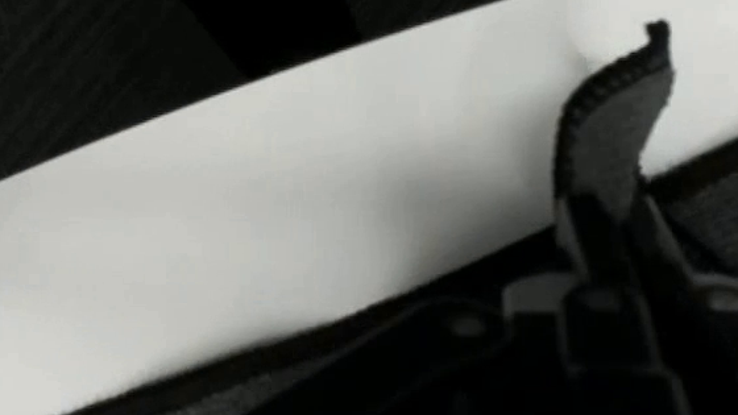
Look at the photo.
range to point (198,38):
102.4 cm
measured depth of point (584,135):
16.5 cm
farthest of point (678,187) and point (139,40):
Point (139,40)
